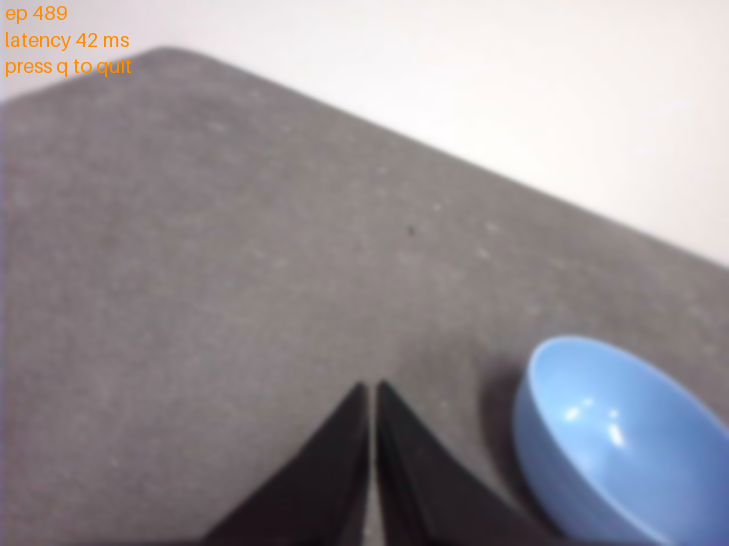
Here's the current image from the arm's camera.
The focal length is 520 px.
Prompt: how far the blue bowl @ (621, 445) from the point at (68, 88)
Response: ~51 cm

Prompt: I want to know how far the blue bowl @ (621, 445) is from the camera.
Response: ~31 cm

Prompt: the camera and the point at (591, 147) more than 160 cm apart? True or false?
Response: false

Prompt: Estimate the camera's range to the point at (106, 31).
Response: ~65 cm

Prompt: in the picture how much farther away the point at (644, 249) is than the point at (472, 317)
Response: ~30 cm

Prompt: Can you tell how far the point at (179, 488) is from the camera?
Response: ~21 cm

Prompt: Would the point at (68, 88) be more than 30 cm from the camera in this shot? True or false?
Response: true

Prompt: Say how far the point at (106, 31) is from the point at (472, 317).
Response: ~59 cm

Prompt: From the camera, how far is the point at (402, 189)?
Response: ~55 cm

